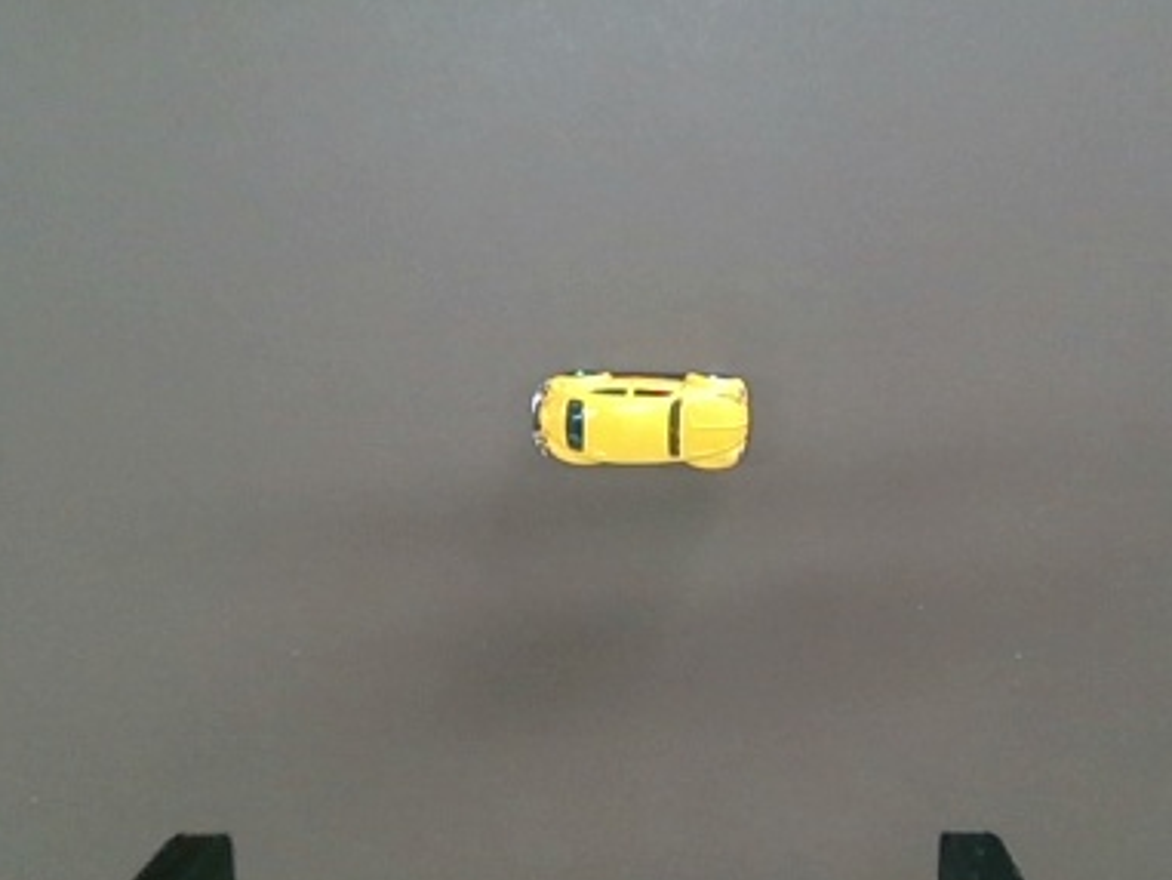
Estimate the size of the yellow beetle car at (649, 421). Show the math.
True size ≈ 10.9 cm
Endpoints: (533, 421), (749, 421)
Size in the image = 749 - 533 = 216 px
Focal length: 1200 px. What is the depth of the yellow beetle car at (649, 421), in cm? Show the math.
Distance from the camera = focal length · true size / size in the image = 1200 · 10.9 / 216 = 60.6 cm
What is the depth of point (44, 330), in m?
0.618
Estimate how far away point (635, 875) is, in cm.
67.3
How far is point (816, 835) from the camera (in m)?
0.668
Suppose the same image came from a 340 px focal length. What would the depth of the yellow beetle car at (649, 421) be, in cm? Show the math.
Distance from the camera = focal length · true size / size in the image = 340 · 10.9 / 216 = 17.2 cm
